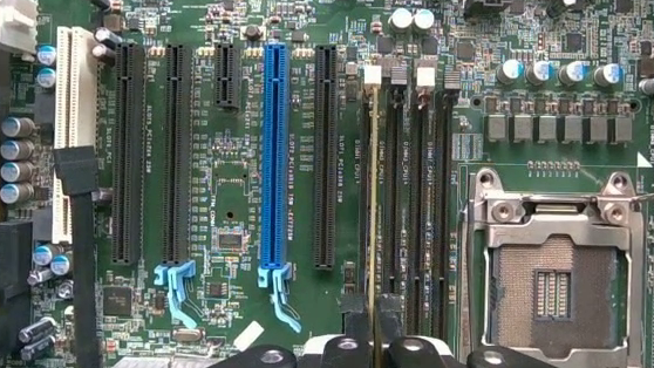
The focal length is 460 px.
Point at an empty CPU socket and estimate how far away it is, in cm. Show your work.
Position in the image: (550, 278)
Opposite edges: (485, 273), (641, 277)
Span in the image = sqrt((641 - 485)^2 + (277 - 273)^2) = 156 px
Real span: about 6.6 cm
Distance from the camera = focal length * real span / span in the image = 460 * 6.6 / 156 = 19.5 cm
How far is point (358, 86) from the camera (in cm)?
19.4
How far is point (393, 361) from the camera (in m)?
0.10
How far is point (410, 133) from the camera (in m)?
0.19
